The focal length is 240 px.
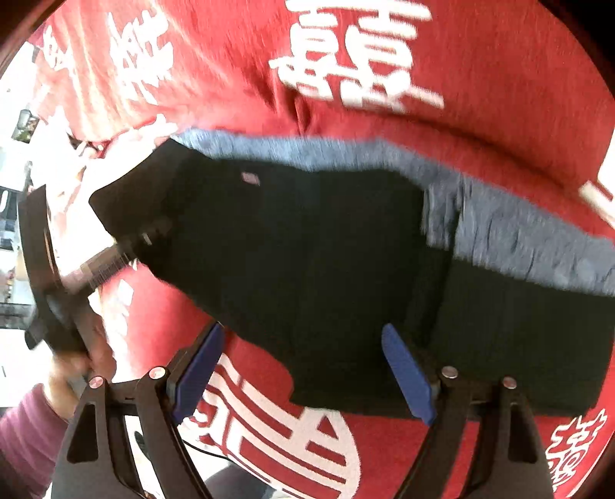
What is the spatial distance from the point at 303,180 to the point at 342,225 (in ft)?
0.197

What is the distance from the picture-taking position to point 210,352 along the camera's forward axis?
9.1cm

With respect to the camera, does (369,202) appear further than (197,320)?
No

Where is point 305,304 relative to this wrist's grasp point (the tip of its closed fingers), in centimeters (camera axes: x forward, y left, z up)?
(4.8, 0.2, 0.5)

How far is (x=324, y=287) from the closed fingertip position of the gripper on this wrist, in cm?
5.0

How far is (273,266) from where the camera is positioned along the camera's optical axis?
195 millimetres

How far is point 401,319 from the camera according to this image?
0.148 metres

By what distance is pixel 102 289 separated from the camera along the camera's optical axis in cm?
31.0

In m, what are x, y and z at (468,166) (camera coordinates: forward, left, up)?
(0.173, -0.156, 0.093)

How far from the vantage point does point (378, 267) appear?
0.161m

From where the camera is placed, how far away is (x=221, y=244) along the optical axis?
20.9 cm

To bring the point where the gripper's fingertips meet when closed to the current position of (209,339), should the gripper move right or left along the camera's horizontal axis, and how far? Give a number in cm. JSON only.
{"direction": "left", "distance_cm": 4.3}

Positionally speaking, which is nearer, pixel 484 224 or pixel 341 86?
pixel 484 224

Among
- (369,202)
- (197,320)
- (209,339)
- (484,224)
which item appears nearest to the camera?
(209,339)

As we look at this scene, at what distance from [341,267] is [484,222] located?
0.366ft

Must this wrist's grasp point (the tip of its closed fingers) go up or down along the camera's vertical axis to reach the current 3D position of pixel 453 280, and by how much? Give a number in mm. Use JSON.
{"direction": "up", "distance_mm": 25}

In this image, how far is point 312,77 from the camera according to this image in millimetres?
183

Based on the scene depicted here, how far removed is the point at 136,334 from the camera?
0.267 metres

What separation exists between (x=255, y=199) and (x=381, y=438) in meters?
0.242

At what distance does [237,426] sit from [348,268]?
208 millimetres

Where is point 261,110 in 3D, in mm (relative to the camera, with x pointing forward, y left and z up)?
(260, 58, 199)

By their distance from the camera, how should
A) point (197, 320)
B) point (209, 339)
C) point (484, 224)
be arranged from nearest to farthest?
point (209, 339), point (484, 224), point (197, 320)

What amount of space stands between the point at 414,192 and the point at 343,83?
126 mm

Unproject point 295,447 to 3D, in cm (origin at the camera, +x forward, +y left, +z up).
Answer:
(17.4, 0.9, -17.5)

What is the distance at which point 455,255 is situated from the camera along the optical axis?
0.443 feet

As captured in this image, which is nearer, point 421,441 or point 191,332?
point 421,441

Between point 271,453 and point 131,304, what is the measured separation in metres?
0.273
